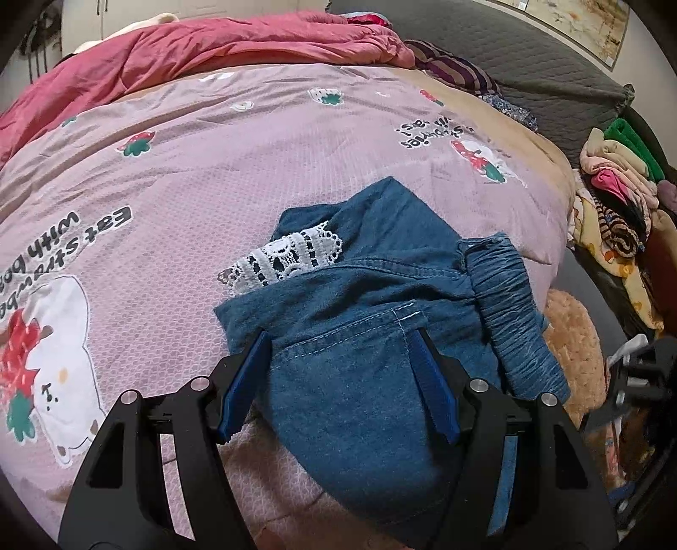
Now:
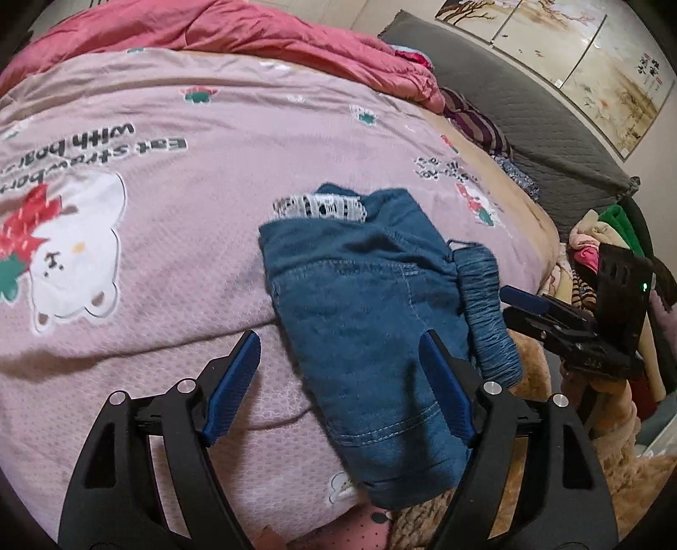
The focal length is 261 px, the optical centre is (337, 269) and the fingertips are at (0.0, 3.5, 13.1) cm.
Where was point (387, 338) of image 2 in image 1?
[386, 423]
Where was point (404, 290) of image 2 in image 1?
[402, 345]
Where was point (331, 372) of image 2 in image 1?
[328, 470]
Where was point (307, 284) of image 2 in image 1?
[277, 380]
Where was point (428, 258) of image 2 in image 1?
[432, 285]
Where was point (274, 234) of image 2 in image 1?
[228, 322]
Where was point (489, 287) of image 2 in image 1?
[519, 301]
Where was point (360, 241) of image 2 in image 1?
[332, 301]
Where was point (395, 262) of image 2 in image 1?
[387, 305]
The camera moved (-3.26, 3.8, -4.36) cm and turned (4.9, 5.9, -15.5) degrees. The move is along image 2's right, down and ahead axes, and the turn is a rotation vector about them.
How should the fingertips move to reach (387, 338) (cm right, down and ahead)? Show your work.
In image 1: (386, 423)
Lens distortion: too large to triangulate
Depth ≈ 13.1 cm
Right of the camera ≈ 2.6 cm
Down from the camera ≈ 3.6 cm
Offset = (right, down, depth) - fingertips = (2.6, 3.6, 13.1) - (0.0, 3.5, 13.1) = (2.6, 0.1, 0.0) cm
Between the fingers? maybe
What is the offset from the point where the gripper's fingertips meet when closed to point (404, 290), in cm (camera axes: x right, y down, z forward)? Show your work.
In image 1: (402, 345)
Lens distortion: small
Without the rotation = (402, 345) rotated by (-4.9, -5.9, 15.5) degrees = (350, 380)
Parallax in y = 380 - 290 = 90 px
Pixels from centre = 380 - 269 = 111 px
Depth = (focal length * move down - pixels from centre * move ahead) / parallax = (261 * 3.8 - 111 * (-4.36)) / 90 = (991.8 - (-483.96)) / 90 = 1475.76 / 90 = 16.4 cm
Right of the camera = (x - centre x) * depth / focal length = (404 - 337) * 16.4 / 261 = 4.2 cm
Down from the camera = (y - centre y) * depth / focal length = (290 - 269) * 16.4 / 261 = 1.3 cm
Offset = (right, down, depth) - fingertips = (4.2, 1.3, 16.4) - (0.0, 3.5, 13.1) = (4.2, -2.2, 3.3) cm
Between the fingers? no
